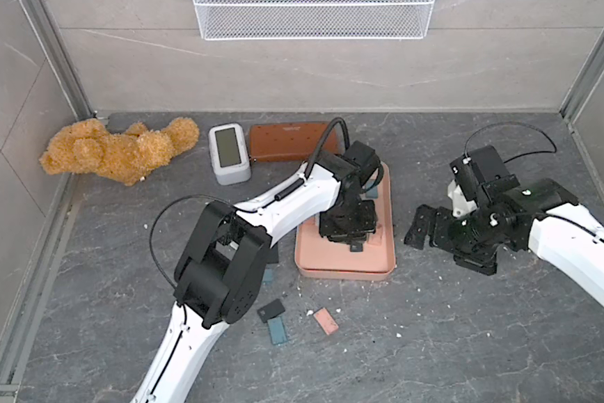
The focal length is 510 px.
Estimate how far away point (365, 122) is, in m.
1.22
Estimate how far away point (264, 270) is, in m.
0.62
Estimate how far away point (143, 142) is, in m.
0.97
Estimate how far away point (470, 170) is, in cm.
68.7
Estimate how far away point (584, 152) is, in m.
1.23
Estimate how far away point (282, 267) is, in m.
0.97
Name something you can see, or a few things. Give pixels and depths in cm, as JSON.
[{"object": "teal eraser pile bottom", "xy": [278, 334], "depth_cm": 88.7}, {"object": "pink eraser", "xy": [328, 324], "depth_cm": 89.7}, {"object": "brown teddy bear", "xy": [129, 156], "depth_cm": 100.8}]
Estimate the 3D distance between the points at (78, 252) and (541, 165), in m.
1.00
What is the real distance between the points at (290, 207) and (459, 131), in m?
0.67
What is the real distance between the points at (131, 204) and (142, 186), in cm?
4.7
